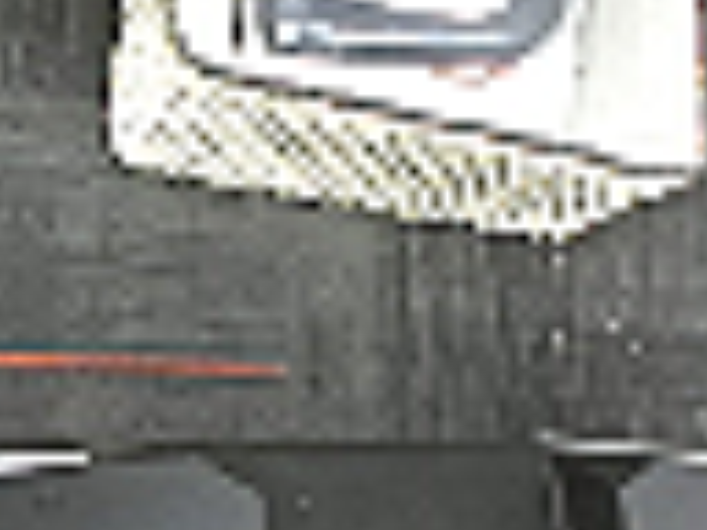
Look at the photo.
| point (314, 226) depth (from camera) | 77.9 centimetres |
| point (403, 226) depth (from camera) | 80.8 centimetres |
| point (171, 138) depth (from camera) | 67.8 centimetres |
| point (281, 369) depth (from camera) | 73.8 centimetres |
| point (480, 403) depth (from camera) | 79.4 centimetres |
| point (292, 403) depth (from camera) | 73.5 centimetres |
